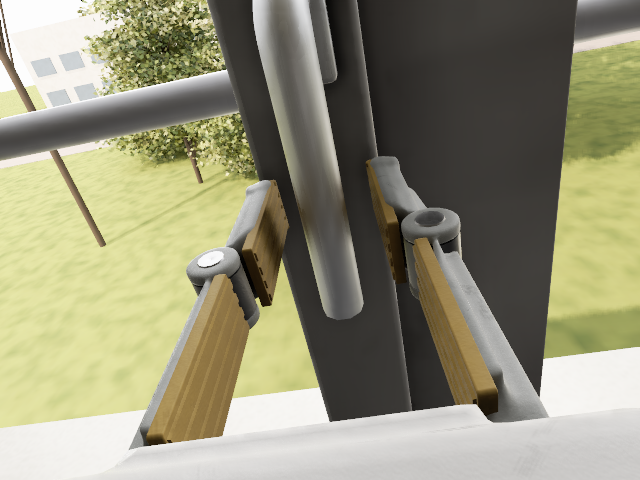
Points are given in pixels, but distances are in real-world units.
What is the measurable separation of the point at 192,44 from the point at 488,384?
12837 mm

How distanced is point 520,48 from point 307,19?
0.476 ft

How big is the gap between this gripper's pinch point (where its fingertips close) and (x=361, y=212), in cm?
5.4

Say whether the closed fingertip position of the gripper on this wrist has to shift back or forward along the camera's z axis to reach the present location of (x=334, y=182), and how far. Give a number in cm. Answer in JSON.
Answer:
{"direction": "back", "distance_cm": 2.2}

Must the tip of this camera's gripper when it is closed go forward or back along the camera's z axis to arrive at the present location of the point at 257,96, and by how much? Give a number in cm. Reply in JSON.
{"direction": "forward", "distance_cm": 2.0}

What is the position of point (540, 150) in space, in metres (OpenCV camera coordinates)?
(0.129, -0.052, 0.247)

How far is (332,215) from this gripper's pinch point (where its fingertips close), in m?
0.017

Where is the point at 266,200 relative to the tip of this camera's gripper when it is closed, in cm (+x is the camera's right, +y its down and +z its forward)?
(-2.3, -0.5, -0.6)

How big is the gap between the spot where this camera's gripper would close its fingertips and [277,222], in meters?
0.021

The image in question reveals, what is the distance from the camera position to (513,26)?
21.4 cm

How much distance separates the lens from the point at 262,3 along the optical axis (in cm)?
12.5

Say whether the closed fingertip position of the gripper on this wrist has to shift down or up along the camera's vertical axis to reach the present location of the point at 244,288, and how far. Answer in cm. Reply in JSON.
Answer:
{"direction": "down", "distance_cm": 2.6}

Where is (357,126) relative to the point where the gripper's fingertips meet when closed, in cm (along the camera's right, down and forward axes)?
(1.5, -4.3, 2.7)

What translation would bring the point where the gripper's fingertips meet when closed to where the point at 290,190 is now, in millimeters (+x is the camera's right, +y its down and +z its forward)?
(-17, -15, 44)

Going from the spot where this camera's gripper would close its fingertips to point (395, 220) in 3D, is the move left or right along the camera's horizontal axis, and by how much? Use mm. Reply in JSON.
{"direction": "right", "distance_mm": 21}

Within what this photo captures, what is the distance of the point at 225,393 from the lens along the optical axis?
11.1 centimetres

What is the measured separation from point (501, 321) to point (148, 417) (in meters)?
0.286

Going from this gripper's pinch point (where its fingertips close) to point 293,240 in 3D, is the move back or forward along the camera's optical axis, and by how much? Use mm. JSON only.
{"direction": "forward", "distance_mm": 59}

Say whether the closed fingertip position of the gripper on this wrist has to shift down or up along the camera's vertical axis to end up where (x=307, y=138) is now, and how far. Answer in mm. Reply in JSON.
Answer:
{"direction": "up", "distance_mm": 23}

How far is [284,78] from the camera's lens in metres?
0.130
